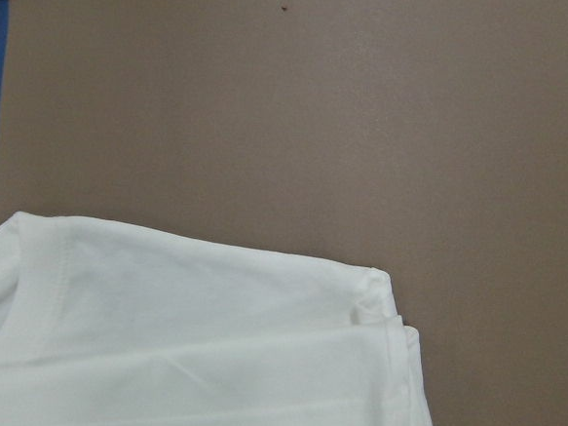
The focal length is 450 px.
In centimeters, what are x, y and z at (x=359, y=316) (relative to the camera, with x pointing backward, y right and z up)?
(-24.9, 4.2, -5.7)

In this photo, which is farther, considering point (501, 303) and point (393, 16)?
point (393, 16)

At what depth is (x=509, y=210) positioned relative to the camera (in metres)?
0.27

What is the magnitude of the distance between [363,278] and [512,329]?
0.09 meters

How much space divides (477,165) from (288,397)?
0.579ft

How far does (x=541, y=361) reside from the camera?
0.25 meters

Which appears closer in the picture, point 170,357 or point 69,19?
point 170,357

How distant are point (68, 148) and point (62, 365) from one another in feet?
0.41

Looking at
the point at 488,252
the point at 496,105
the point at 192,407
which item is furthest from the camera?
the point at 496,105

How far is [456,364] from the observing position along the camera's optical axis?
9.73 inches

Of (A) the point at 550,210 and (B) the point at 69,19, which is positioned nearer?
(A) the point at 550,210

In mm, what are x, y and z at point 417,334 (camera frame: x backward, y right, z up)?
(-242, 72, -66)

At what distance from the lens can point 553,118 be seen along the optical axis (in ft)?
0.93

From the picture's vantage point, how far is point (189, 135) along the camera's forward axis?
27.9 cm

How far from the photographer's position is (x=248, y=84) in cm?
28.8

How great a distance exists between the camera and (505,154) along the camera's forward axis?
277 millimetres

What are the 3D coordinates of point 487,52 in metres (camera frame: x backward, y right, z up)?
(-0.294, 0.135, 0.107)

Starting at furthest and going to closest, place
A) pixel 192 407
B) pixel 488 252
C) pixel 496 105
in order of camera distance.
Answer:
pixel 496 105 → pixel 488 252 → pixel 192 407

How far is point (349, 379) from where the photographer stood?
24.2 centimetres

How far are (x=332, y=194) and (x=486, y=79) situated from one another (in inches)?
5.07

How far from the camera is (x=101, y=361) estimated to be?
245mm

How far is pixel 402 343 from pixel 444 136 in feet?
0.42

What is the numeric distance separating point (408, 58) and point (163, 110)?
16.2 cm
